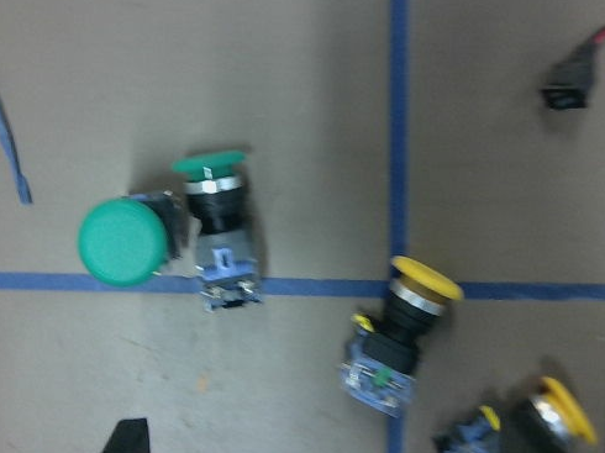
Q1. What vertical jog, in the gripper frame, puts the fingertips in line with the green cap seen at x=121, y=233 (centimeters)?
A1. 4.3 cm up

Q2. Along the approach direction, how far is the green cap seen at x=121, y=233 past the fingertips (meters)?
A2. roughly 0.090 m

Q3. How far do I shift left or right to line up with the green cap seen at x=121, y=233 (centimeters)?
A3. 7.9 cm to the left

